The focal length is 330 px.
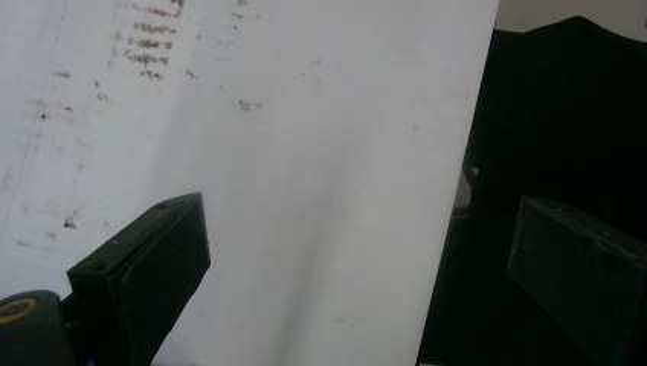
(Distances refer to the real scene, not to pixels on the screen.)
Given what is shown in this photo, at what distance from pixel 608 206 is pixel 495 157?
113 mm

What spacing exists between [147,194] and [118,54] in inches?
3.93

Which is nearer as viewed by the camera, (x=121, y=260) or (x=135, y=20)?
(x=121, y=260)

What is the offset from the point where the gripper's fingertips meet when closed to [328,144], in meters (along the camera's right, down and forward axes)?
(-0.006, -0.035, 0.122)

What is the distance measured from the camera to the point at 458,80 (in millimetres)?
243

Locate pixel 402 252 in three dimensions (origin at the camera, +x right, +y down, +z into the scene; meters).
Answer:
(0.056, 0.049, 0.237)

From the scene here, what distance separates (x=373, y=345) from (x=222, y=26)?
250 millimetres

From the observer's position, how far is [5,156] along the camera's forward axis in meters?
0.22

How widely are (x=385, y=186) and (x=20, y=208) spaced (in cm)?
24.9

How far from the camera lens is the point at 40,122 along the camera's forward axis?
8.80 inches

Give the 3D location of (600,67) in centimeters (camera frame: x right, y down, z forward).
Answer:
(27.9, -11.7, 33.2)

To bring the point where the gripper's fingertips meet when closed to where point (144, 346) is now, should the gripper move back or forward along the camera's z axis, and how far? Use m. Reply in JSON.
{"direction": "back", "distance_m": 0.046}

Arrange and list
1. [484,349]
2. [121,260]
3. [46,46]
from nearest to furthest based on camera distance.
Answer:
[121,260]
[46,46]
[484,349]

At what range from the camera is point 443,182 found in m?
0.24

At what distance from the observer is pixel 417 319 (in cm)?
23.6

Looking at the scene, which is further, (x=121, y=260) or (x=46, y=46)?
(x=46, y=46)

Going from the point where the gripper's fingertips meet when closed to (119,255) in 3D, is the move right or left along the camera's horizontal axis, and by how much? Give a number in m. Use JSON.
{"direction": "left", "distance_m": 0.049}

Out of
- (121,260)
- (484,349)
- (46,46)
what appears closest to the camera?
(121,260)

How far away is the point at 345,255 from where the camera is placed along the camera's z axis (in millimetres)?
234

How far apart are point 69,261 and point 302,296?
0.524 ft

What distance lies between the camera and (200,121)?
230 millimetres

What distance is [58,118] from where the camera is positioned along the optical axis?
224 millimetres

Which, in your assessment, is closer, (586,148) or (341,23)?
(341,23)

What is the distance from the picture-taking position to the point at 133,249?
6.6 centimetres

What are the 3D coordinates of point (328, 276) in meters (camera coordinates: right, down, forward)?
(0.003, 0.066, 0.233)

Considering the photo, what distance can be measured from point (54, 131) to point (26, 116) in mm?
21

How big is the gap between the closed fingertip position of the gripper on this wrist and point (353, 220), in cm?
12.4
